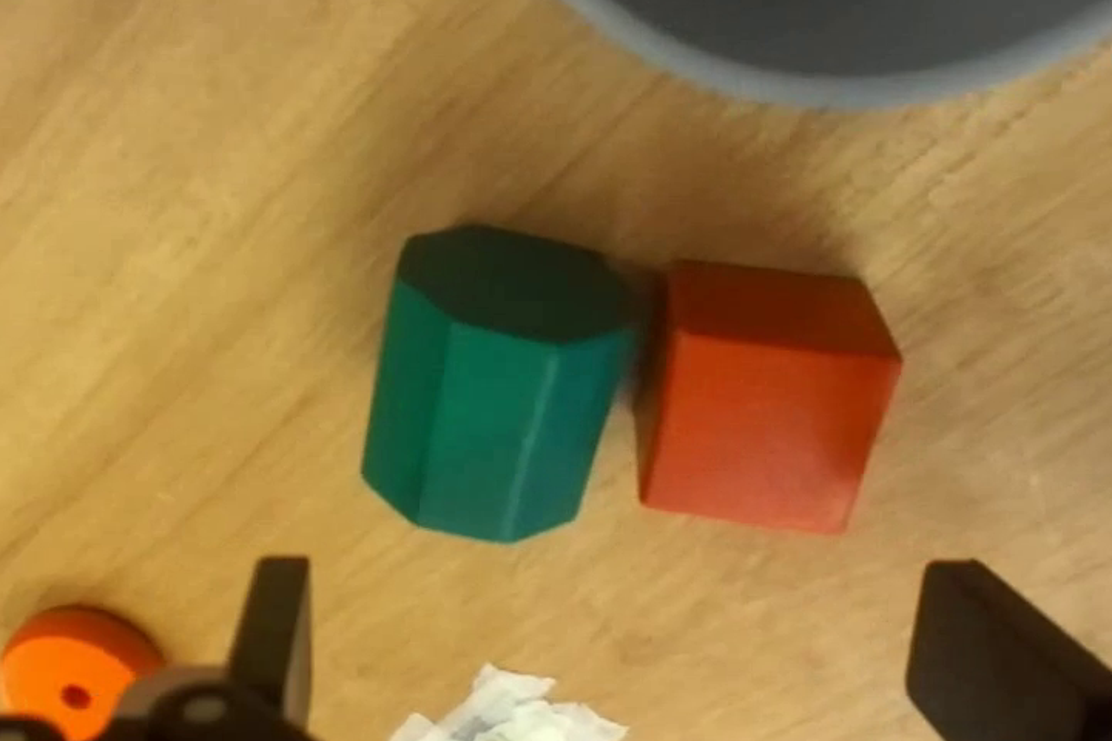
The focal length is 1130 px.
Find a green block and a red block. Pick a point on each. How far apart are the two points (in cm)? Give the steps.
Green block: at (508, 343), depth ~ 16.0 cm
Red block: at (782, 358), depth ~ 16.3 cm
Gap in the image plane ~ 4.0 cm
Depth gap = 16.3 - 16.0 = 0.3 cm
Straight-line distance = sqrt(gap in the image plane**2 + depth gap**2) = sqrt(4.0**2 + 0.3**2) = 4.0 cm
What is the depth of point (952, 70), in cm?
11.2
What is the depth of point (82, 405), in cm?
22.3
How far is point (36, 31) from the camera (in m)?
0.18
